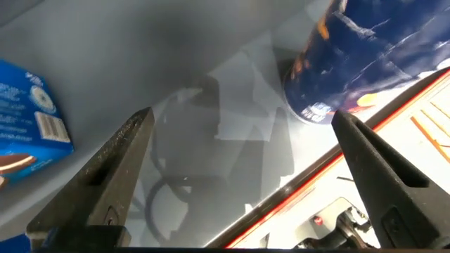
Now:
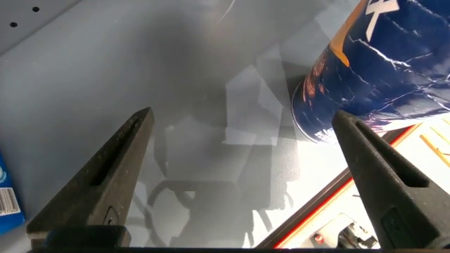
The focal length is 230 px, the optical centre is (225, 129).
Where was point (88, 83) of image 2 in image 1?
[132, 29]
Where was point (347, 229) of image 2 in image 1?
[344, 214]
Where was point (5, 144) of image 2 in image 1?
[53, 81]
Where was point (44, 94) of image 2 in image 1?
[90, 36]
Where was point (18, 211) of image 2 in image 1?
[68, 140]
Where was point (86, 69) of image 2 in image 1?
[130, 16]
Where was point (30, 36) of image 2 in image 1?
out of view
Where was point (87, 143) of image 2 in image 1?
[131, 84]
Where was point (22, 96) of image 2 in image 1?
[69, 37]
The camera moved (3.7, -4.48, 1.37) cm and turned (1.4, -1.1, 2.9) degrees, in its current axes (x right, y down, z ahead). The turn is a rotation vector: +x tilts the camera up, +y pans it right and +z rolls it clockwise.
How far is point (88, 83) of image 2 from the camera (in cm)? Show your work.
In image 1: (132, 29)
Lens distortion: small
Corrected for the turn = (132, 29) rotated by (-1.4, 1.1, -2.9) degrees = (133, 41)
Disparity in x = 133 - 88 = 45 px
Pixels from centre = 133 - 225 = -92 px
Depth = (focal length * move right - pixels from centre * move ahead) / disparity = (230 * 3.7 - (-92) * 1.37) / 45 = (851 - (-126.04)) / 45 = 977.04 / 45 = 21.7 cm
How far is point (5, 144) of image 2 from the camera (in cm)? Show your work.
In image 1: (53, 81)
Lens distortion: small
Corrected for the turn = (53, 81) rotated by (-1.4, 1.1, -2.9) degrees = (58, 96)
Disparity in x = 58 - 5 = 53 px
Pixels from centre = 58 - 225 = -167 px
Depth = (focal length * move right - pixels from centre * move ahead) / disparity = (230 * 3.7 - (-167) * 1.37) / 53 = (851 - (-228.79)) / 53 = 1079.79 / 53 = 20.4 cm
